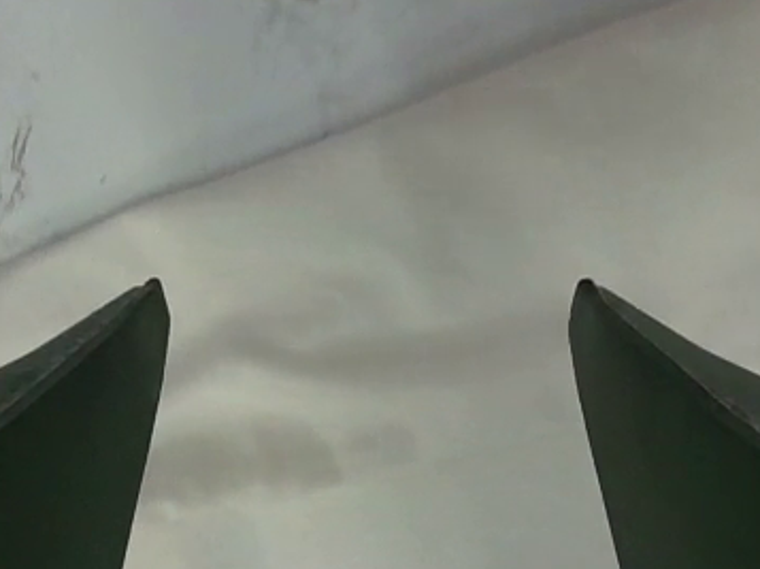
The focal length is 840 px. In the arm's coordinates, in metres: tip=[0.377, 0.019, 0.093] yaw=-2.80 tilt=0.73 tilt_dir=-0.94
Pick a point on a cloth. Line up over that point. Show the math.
Cloth: pixel (369, 525)
Spot straight below the gripper: (443, 218)
Gap right in the picture: about -0.024 m
Gap up in the picture: about -0.097 m
Picture right, in the arm's axes = (cos(yaw), sin(yaw)) = (cos(-2.80), sin(-2.80)) = (-0.942, -0.335)
Picture up, in the arm's axes = (-sin(yaw), cos(yaw)) = (0.335, -0.942)
Move = gap right * picture right + gap up * picture up = -0.024 * (-0.942, -0.335) + (-0.097) * (0.335, -0.942) = (-0.010, 0.099) m
Target = tip + move = (0.377, 0.019) + (-0.010, 0.099) = (0.367, 0.118) m
Distance to move = sqrt((-0.010)^2 + 0.099^2) = 0.100 m
Lined up to begin with (within 0.02 m)? 0.100 >= 0.02, so no
